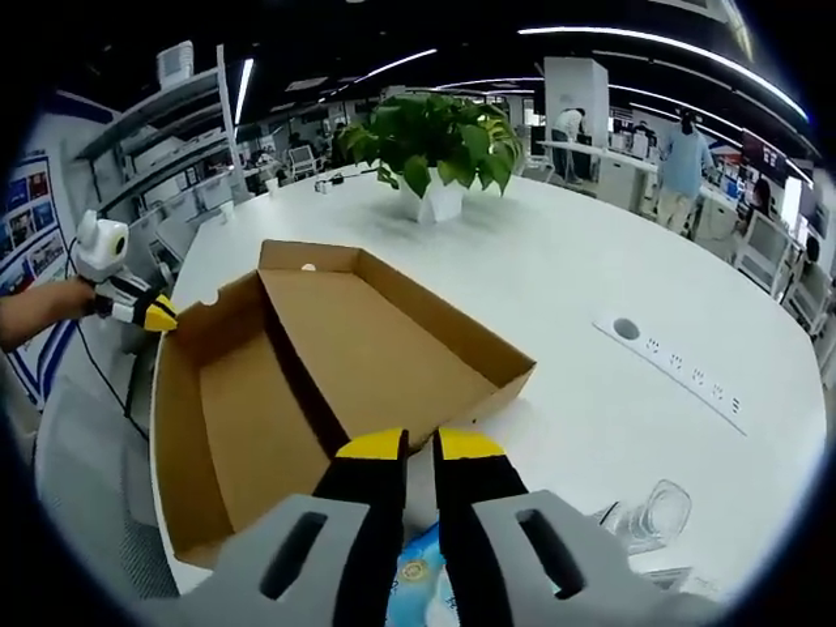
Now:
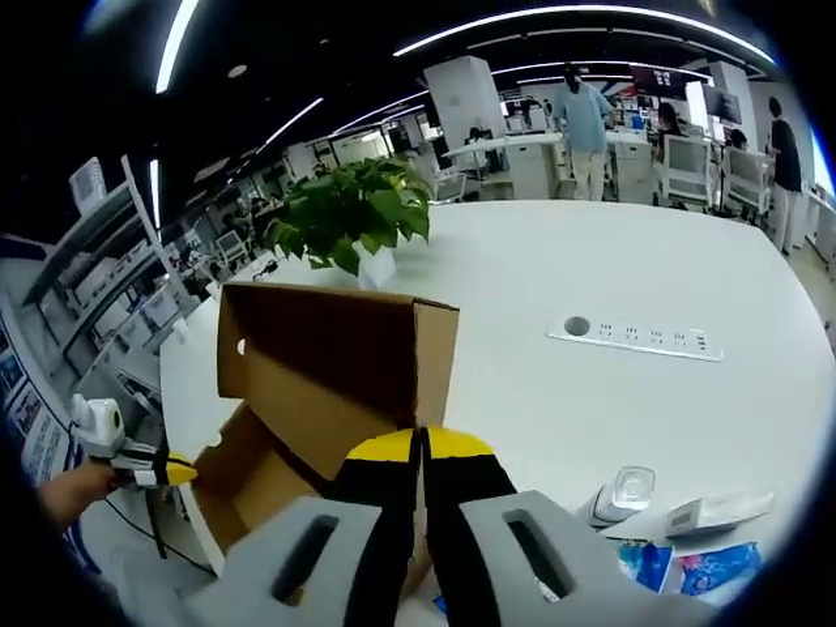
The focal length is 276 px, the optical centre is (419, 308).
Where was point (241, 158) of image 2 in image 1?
[338, 82]
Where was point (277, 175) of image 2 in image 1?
[370, 108]
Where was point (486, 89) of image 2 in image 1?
[599, 98]
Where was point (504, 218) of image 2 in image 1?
[583, 210]
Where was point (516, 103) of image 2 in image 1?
[624, 123]
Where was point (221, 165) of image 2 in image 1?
[317, 82]
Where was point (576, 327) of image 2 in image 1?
[625, 329]
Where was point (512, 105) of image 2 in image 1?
[620, 123]
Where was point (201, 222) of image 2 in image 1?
[281, 131]
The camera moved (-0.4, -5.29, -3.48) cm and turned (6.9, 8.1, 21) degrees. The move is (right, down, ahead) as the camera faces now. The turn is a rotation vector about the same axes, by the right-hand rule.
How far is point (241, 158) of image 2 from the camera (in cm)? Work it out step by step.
In image 1: (338, 82)
Lens distortion: too large to triangulate
Depth ~ 444.7 cm
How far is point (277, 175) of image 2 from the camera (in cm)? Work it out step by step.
In image 1: (370, 108)
Lens distortion: too large to triangulate
Depth ~ 508.3 cm
